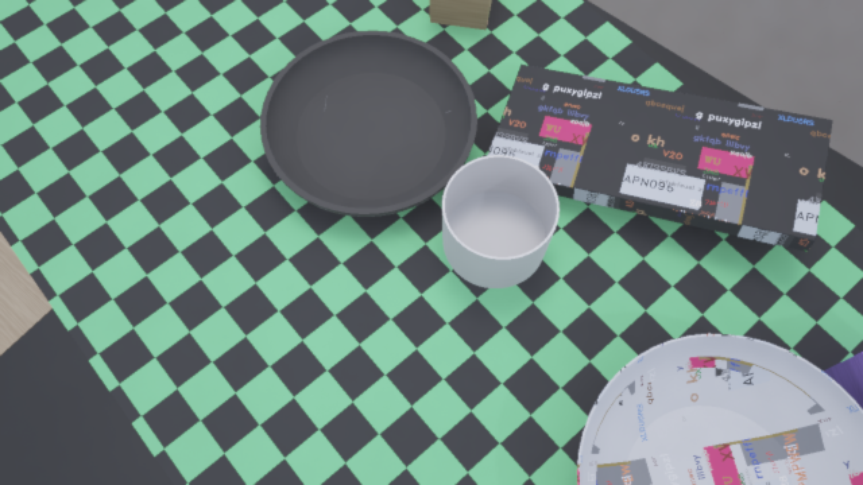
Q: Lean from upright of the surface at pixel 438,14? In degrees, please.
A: 0
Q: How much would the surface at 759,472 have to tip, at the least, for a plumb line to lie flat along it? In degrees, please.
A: 90
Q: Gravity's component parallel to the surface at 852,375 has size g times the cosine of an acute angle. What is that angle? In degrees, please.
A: 0
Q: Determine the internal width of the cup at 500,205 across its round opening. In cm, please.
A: 6.8
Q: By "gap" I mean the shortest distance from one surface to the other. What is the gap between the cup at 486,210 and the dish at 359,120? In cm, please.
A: 0.8
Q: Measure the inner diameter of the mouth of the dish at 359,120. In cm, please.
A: 13.9
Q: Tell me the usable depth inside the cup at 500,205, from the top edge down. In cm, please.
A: 4.4
